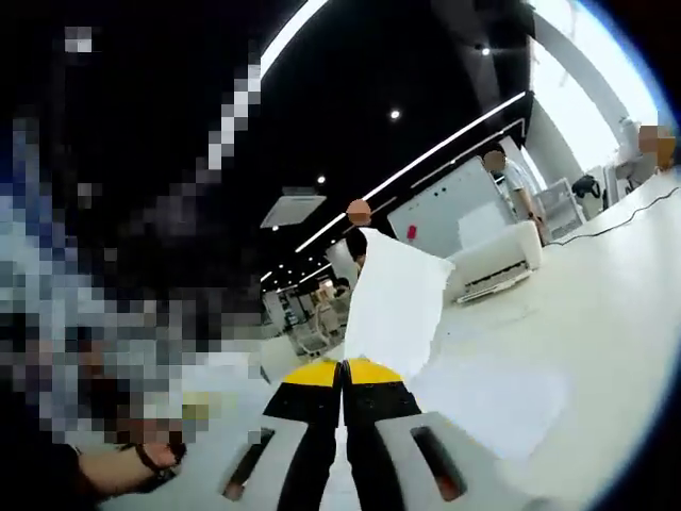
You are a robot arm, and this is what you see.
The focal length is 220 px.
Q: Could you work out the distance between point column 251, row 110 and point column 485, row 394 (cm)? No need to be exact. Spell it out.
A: Two hundred sixty centimetres.
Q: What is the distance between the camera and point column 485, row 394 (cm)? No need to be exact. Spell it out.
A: Twenty centimetres.
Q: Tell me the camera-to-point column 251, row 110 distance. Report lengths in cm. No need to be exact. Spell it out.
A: One hundred eighty-one centimetres.
